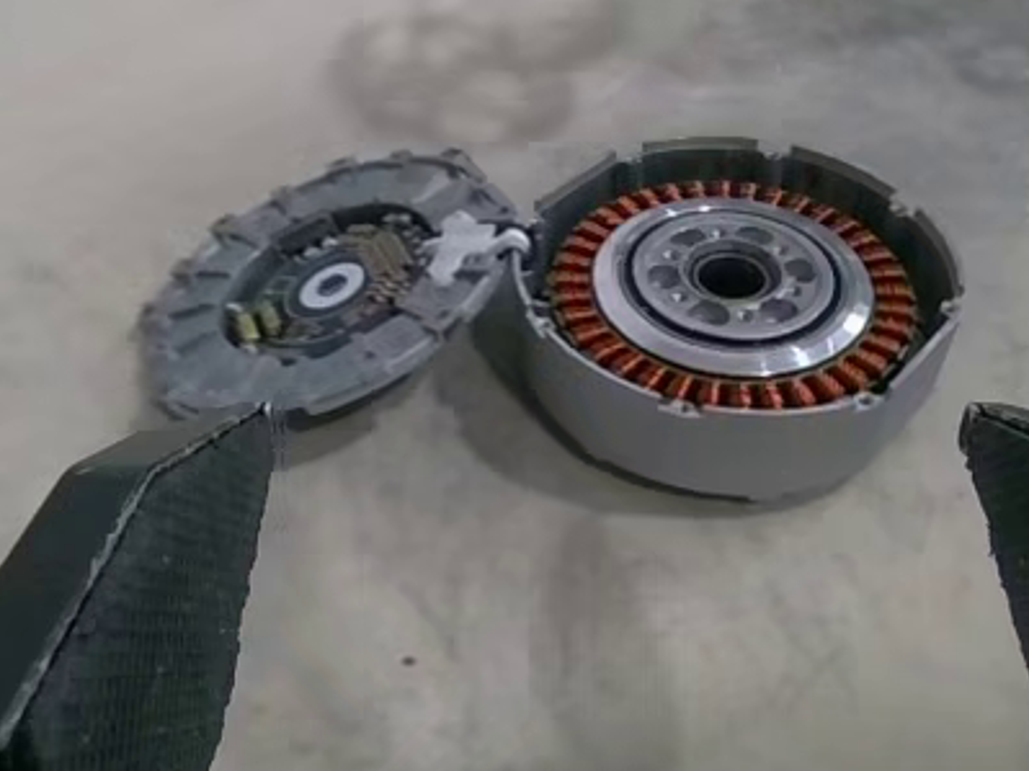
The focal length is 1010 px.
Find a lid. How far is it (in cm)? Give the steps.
Pixel: (318, 295)
Edges: (148, 382), (508, 202)
Apparent size = sqrt((508 - 148)^2 + (382 - 202)^2) = 402 px
Actual size: about 8.9 cm
Distance = focal length * actual size / apparent size = 1010 * 8.9 / 402 = 22.4 cm
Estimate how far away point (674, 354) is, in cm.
19.4
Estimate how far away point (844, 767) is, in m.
0.161
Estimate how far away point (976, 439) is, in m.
0.103
